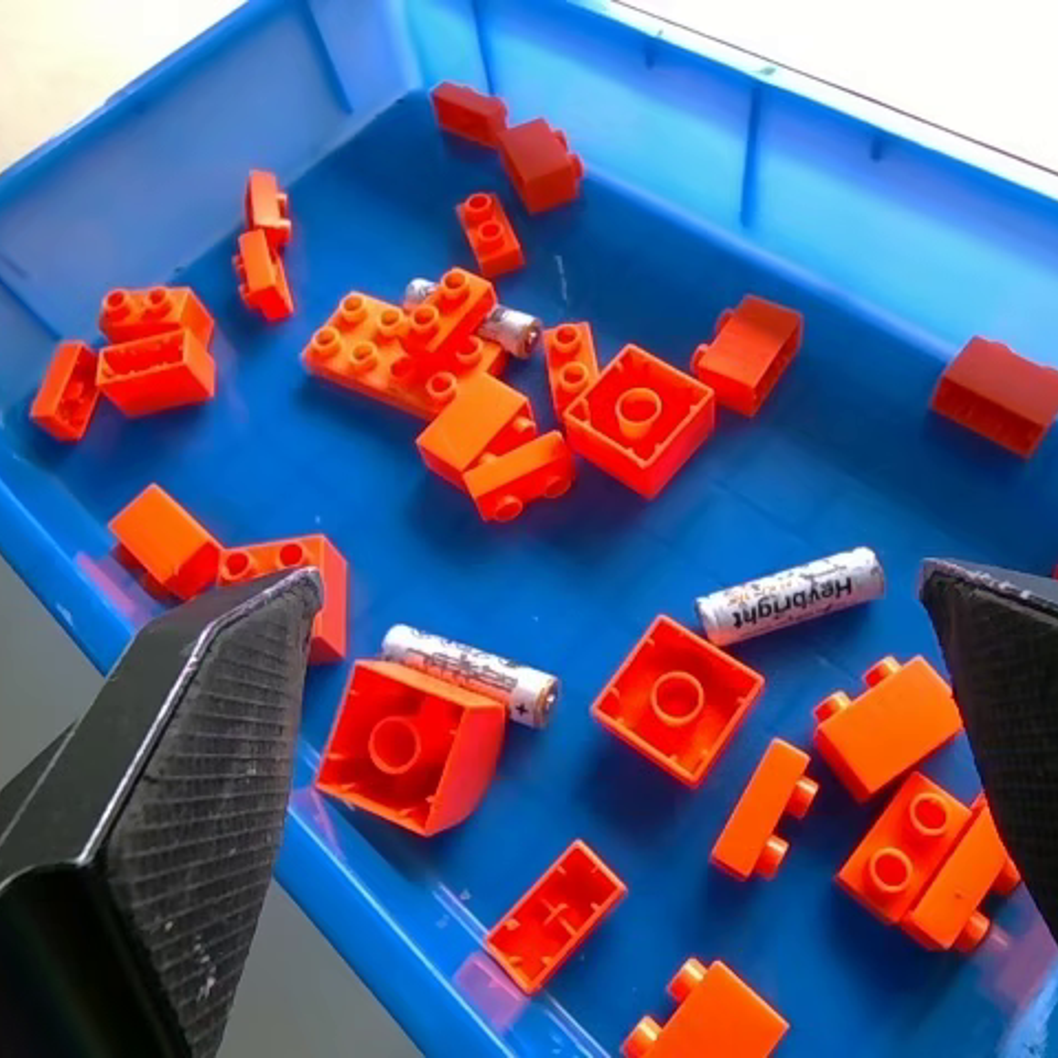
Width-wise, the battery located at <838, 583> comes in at 13 mm.
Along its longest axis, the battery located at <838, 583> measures 45 mm.
